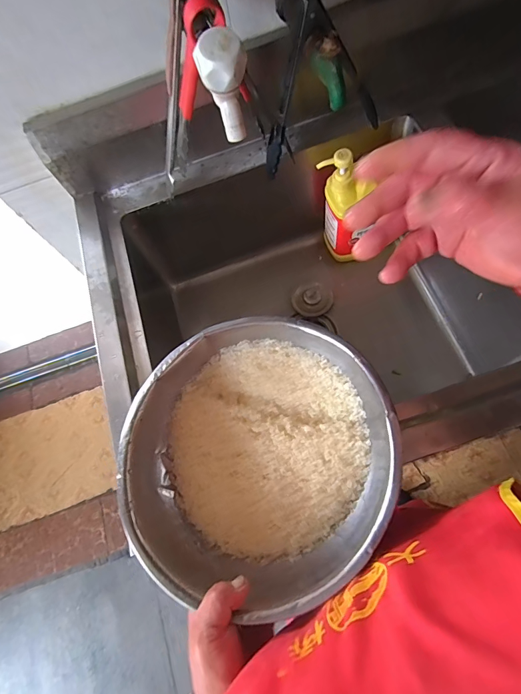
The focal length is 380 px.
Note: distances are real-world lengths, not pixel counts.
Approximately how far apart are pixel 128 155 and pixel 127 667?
5.065ft

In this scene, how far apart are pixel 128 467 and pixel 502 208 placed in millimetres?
397

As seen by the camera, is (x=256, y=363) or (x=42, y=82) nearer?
(x=256, y=363)

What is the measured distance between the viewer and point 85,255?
62.2cm

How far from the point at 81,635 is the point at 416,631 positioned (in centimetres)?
147.3

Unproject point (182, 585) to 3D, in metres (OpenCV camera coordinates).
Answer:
(-0.074, 0.227, 0.359)

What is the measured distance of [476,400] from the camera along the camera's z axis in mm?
446

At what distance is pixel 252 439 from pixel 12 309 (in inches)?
83.66

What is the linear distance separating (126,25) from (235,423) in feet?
1.820

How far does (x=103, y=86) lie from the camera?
56.2 centimetres

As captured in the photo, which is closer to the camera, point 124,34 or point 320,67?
point 320,67

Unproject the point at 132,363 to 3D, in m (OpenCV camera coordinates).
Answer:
(-0.188, 0.025, 0.550)

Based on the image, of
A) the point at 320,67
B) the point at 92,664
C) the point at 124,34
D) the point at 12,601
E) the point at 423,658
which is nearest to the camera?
the point at 423,658

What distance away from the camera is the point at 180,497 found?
45.1 centimetres

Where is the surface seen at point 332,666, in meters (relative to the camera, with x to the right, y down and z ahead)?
(0.047, 0.209, 0.246)

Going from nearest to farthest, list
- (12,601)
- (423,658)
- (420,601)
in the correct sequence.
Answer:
(423,658) < (420,601) < (12,601)

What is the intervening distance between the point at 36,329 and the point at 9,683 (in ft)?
4.624

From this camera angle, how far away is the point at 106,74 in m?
0.551

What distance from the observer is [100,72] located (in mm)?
548

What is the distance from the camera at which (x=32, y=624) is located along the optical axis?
1.308m

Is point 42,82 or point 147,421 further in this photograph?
point 42,82

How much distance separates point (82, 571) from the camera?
1331mm

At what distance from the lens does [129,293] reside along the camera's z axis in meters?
0.591
